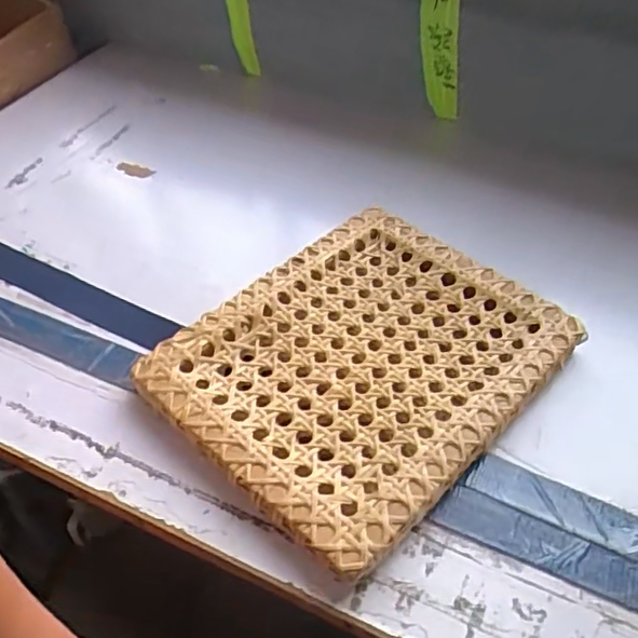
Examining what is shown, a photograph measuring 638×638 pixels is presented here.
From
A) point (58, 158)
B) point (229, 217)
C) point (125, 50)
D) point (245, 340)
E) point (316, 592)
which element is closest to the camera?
point (316, 592)

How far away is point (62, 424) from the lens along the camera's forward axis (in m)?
0.53

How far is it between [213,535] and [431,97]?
632 millimetres

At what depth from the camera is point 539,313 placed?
577 mm

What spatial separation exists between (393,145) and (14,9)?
57.3 cm

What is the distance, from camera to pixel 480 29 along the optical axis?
29.60 inches

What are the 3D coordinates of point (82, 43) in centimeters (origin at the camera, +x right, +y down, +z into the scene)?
(-36.6, -42.7, 98.6)

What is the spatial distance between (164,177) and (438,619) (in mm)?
879

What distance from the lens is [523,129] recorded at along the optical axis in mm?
875

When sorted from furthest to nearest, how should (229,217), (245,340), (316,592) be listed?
1. (229,217)
2. (245,340)
3. (316,592)

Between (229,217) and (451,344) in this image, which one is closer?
(451,344)

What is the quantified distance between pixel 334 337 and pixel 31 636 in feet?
1.05

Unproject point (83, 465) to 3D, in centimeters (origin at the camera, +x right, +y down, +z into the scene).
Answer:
(-18.8, 11.8, 50.6)

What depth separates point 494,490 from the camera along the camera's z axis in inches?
19.21

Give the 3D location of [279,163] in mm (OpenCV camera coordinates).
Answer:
(-64, -248, 1007)

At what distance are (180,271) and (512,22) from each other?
702mm

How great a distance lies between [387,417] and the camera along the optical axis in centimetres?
51.4

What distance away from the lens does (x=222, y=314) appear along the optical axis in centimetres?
57.6

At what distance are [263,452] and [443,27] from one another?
1.780 ft

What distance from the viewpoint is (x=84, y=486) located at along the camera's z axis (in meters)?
0.49

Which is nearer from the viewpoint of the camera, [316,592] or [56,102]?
[316,592]

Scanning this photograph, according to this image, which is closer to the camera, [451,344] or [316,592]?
[316,592]

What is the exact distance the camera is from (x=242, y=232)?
1082mm
